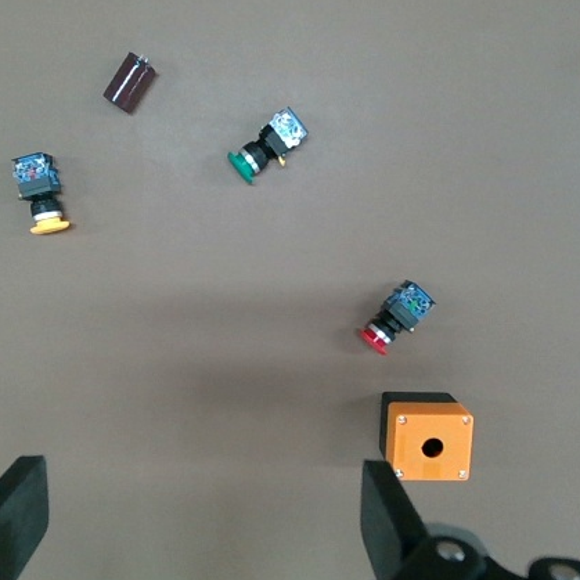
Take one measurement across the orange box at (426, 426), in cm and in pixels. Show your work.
True size ≈ 8.7 cm
Edges: (425, 480), (428, 394)
Apparent size = √((428 − 425)² + (480 − 394)²) = 86 px
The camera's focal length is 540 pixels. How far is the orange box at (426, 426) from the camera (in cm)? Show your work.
Distance from the camera = focal length × true size / apparent size = 540 × 8.7 / 86 = 54.6 cm
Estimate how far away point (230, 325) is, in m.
0.585
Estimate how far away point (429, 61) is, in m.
0.536
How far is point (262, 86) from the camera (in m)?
0.544
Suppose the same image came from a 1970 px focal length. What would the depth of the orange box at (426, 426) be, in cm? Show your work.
Distance from the camera = focal length × true size / apparent size = 1970 × 8.7 / 86 = 199.3 cm
